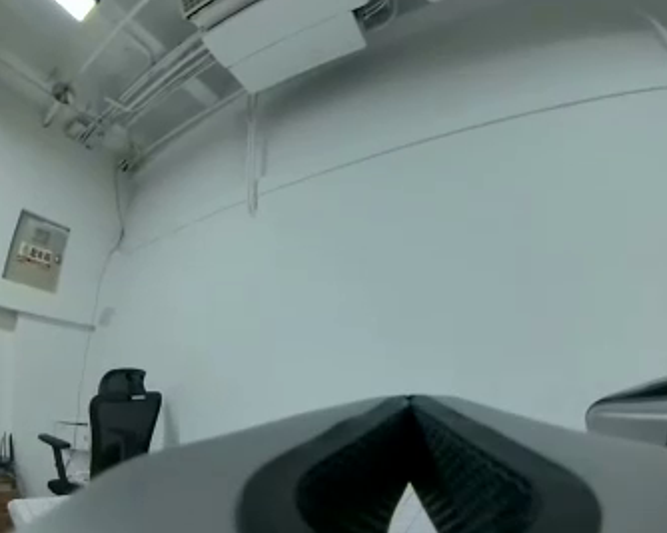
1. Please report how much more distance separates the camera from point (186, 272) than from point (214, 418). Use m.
0.40 metres
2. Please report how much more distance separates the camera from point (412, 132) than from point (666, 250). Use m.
0.69 metres
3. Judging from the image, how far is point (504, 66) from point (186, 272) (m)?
2.21 metres
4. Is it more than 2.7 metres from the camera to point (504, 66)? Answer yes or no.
No
